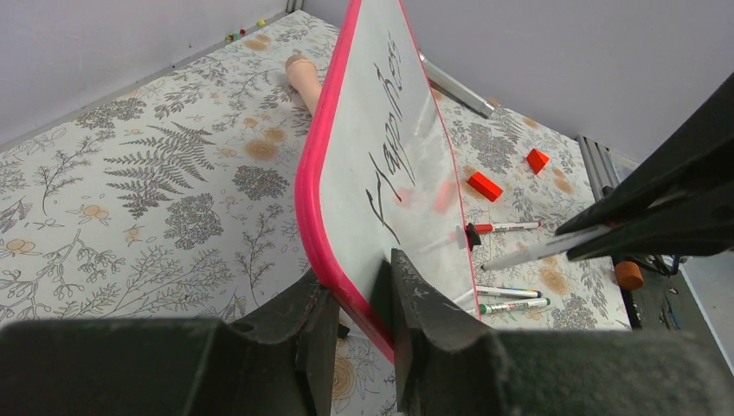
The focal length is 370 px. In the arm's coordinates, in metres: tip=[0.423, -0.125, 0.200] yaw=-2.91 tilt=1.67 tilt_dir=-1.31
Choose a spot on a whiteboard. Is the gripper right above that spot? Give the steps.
Whiteboard: at (378, 194)
Going straight down, the gripper lands at: (363, 258)
Offset right in the image ≈ 0.004 m
Offset up in the image ≈ 0.028 m
Image right, in the arm's axes = (cos(yaw), sin(yaw)) = (cos(-2.91), sin(-2.91)) = (-0.973, -0.230)
Image up, in the arm's axes = (-sin(yaw), cos(yaw)) = (0.230, -0.973)
Move = offset right × image right + offset up × image up = 0.004 × (-0.973, -0.230) + 0.028 × (0.230, -0.973) = (0.003, -0.028) m
Target = tip + move = (0.423, -0.125) + (0.003, -0.028) = (0.426, -0.153) m
Distance to move = √(0.003² + (-0.028)²) = 0.028 m
Lined up (within 0.02 m)? 0.028 ≥ 0.02, so no
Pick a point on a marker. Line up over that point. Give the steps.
Marker: at (528, 303)
Going straight down, the gripper lands at: (363, 258)
Offset right in the image ≈ 0.251 m
Offset up in the image ≈ 0.138 m, after correcting for the viewing angle (in raw pixels, the point is below the landing spot)
Image right, in the arm's axes = (cos(yaw), sin(yaw)) = (cos(-2.91), sin(-2.91)) = (-0.973, -0.230)
Image up, in the arm's axes = (-sin(yaw), cos(yaw)) = (0.230, -0.973)
Move = offset right × image right + offset up × image up = 0.251 × (-0.973, -0.230) + 0.138 × (0.230, -0.973) = (-0.212, -0.192) m
Target = tip + move = (0.423, -0.125) + (-0.212, -0.192) = (0.211, -0.317) m
Distance to move = √((-0.212)² + (-0.192)²) = 0.286 m
Lined up before moving (within 0.02 m)? 0.286 ≥ 0.02, so no
